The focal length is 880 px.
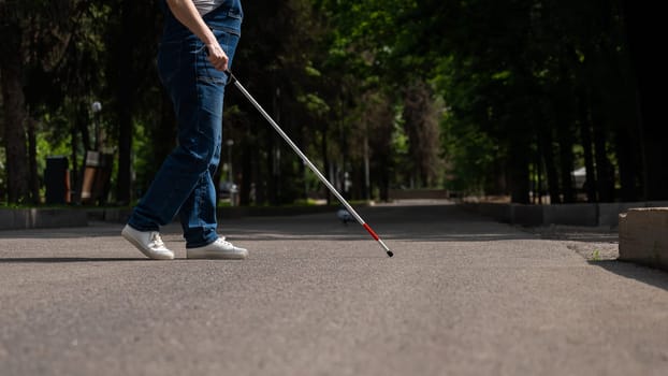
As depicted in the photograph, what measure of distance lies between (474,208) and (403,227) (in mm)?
15406

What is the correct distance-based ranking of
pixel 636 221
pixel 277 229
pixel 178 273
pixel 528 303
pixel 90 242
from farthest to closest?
pixel 277 229, pixel 90 242, pixel 636 221, pixel 178 273, pixel 528 303

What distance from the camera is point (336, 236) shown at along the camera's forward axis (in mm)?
11289

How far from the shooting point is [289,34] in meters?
28.7

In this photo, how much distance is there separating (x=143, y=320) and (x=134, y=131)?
35363 millimetres

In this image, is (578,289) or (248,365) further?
(578,289)

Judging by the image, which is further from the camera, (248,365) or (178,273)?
(178,273)

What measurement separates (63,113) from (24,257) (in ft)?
65.5

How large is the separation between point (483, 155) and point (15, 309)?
31815 mm

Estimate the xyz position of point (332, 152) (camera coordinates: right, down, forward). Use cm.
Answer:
(-9, -206, 5009)

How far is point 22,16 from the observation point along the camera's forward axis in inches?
699

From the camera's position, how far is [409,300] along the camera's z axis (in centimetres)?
411

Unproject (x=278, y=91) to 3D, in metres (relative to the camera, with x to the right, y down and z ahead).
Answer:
(-1.99, -3.45, 31.44)

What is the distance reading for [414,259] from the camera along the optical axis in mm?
6578

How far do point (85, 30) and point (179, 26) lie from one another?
19.1 meters

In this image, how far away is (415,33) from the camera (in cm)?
1944

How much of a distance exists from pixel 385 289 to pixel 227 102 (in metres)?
19.4

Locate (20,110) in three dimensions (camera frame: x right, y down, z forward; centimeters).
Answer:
(-697, -173, 1948)

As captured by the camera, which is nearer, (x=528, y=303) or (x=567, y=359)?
(x=567, y=359)

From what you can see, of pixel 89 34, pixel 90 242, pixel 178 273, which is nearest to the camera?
pixel 178 273

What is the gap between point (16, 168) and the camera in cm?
1930

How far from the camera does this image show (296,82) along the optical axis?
31.4m

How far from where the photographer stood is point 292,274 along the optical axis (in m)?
5.25
